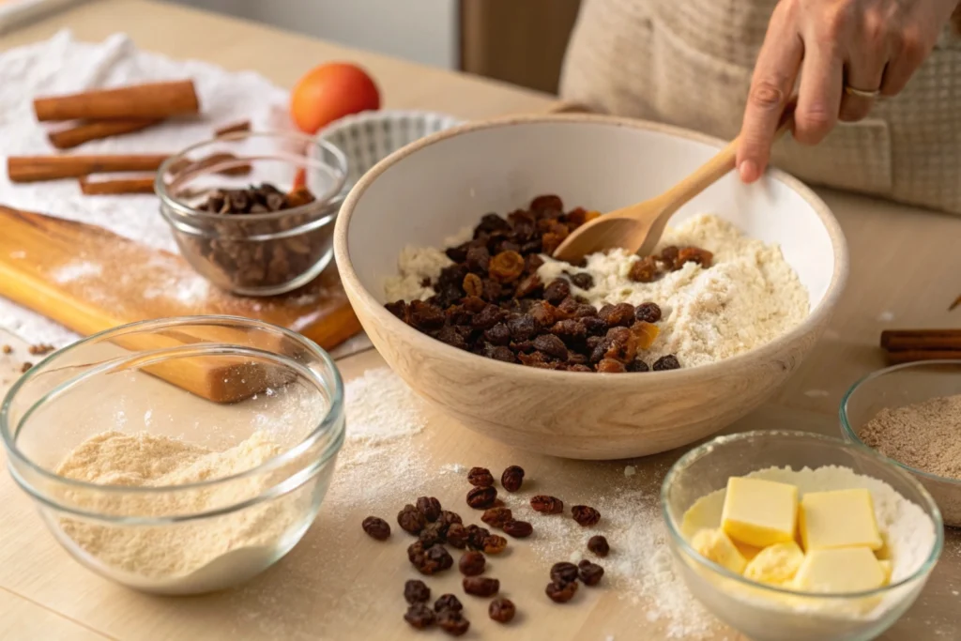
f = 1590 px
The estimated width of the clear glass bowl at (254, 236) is 10.9 cm.
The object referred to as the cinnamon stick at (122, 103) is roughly 12.2 cm long.
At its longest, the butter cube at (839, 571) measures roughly 3.9 cm.
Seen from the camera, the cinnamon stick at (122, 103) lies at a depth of 119.9 cm.
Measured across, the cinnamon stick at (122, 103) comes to 2.3 cm.
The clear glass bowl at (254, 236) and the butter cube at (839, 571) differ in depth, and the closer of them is the butter cube.
